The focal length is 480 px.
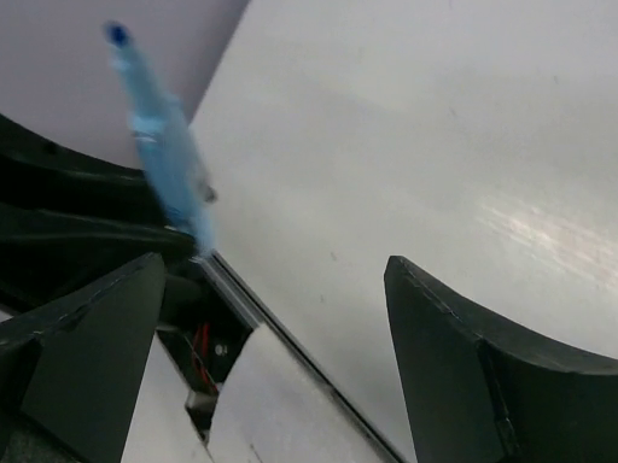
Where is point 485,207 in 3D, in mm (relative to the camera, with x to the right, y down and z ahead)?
(126, -17, 341)

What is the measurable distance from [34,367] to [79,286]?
0.146 metres

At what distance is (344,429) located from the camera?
0.375 meters

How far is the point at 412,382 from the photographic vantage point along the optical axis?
0.399 feet

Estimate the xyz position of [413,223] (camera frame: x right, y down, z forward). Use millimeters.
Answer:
(83, -7, 382)

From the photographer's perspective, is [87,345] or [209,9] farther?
[209,9]

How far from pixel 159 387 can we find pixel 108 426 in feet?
1.675

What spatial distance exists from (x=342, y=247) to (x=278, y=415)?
0.521 ft

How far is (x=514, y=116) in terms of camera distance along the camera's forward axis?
13.48 inches

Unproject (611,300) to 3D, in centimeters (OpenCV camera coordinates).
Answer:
(17.0, 3.9, 27.4)

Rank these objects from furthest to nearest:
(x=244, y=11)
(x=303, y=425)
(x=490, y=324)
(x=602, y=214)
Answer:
(x=244, y=11) > (x=303, y=425) > (x=602, y=214) > (x=490, y=324)

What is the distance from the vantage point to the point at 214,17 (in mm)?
702

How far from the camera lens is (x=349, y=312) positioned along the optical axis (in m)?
0.404

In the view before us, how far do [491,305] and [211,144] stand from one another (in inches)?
17.74

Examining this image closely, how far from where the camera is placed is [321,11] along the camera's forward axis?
1.795 ft

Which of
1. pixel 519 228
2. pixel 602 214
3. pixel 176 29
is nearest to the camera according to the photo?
pixel 602 214

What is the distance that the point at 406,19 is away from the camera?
1.456 ft

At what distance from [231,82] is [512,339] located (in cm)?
63.5

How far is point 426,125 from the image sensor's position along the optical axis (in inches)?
15.59

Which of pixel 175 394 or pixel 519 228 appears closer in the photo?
pixel 519 228

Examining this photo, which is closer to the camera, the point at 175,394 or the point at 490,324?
the point at 490,324

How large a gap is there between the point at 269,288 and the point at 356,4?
12.58 inches

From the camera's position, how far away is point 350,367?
1.280ft
